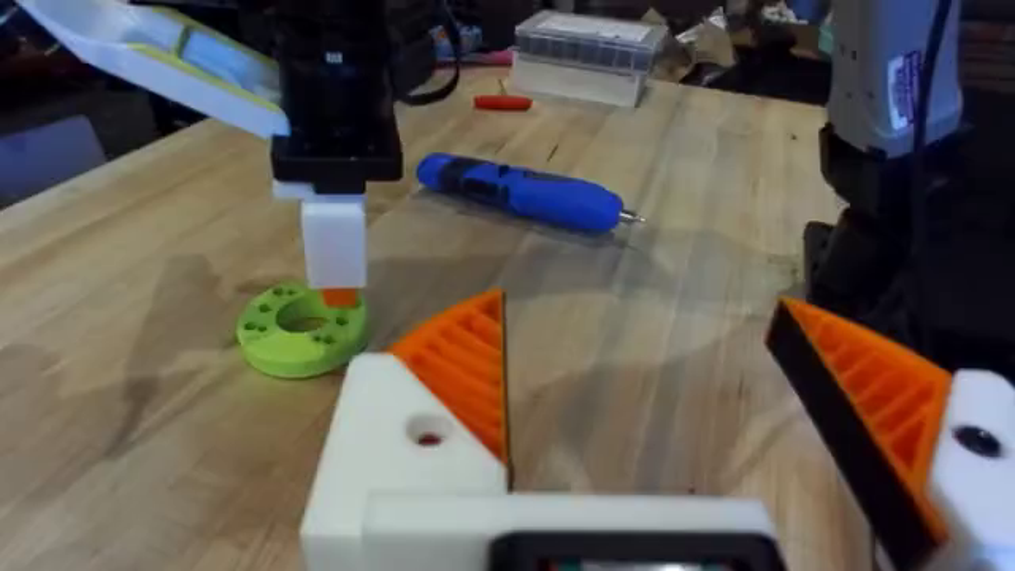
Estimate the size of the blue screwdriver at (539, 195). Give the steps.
Real span ≈ 22.7 cm
Opposite edges: (419, 165), (644, 222)
Apparent span = √((644 - 419)² + (222 - 165)²) = 232 px
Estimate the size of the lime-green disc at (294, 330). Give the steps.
Real span ≈ 8.5 cm
Opposite edges: (237, 330), (365, 330)
Apparent span = 365 - 237 = 128 px
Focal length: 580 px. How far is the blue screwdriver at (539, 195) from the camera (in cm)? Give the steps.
Distance = focal length × real span / apparent span = 580 × 22.7 / 232 = 56.8 cm
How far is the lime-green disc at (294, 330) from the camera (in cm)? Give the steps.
Distance = focal length × real span / apparent span = 580 × 8.5 / 128 = 38.5 cm
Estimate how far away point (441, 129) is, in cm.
72.3
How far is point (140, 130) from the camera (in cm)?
252.4
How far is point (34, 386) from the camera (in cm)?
36.6
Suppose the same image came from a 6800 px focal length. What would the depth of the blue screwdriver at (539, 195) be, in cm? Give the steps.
Distance = focal length × real span / apparent span = 6800 × 22.7 / 232 = 665.3 cm
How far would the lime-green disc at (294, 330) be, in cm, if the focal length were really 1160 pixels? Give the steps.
Distance = focal length × real span / apparent span = 1160 × 8.5 / 128 = 77.0 cm
